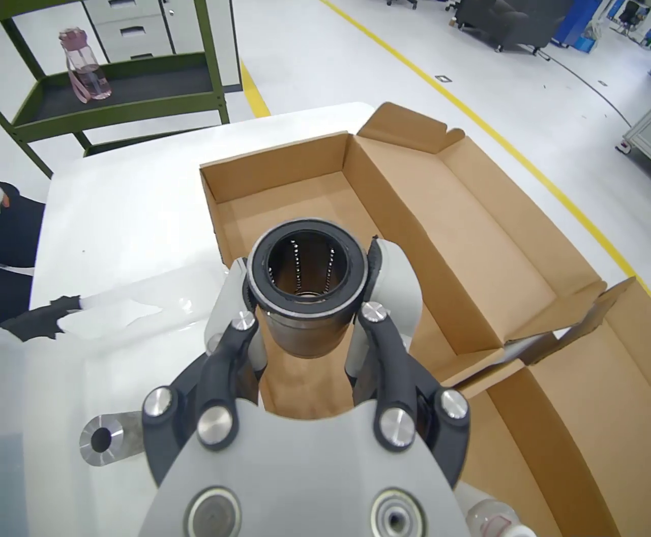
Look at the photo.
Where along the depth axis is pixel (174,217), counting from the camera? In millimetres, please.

344 millimetres

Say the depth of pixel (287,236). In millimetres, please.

117 millimetres

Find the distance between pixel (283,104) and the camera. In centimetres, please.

151.3 centimetres

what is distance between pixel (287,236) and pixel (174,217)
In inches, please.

11.7 inches

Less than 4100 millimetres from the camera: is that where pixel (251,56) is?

yes

